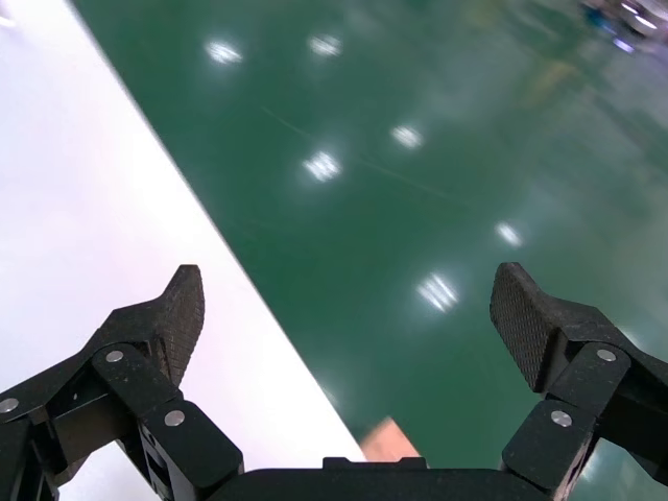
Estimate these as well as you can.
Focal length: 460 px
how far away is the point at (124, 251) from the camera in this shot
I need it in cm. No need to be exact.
The camera is 60 cm from the point at (124, 251).
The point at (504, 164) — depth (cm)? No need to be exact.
Roughly 103 cm from the viewpoint.
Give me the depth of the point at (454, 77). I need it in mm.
1163 mm, roughly.
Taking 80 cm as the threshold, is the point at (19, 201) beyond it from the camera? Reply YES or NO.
NO.
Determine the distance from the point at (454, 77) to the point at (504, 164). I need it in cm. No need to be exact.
About 29 cm.
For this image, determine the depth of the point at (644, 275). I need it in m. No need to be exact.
0.99 m.
